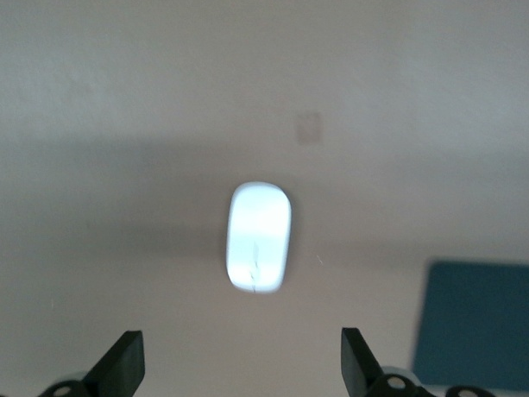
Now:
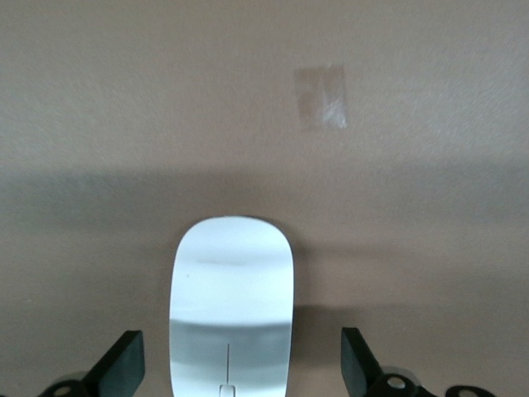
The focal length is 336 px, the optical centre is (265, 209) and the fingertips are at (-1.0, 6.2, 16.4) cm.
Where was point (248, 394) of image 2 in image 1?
[264, 266]
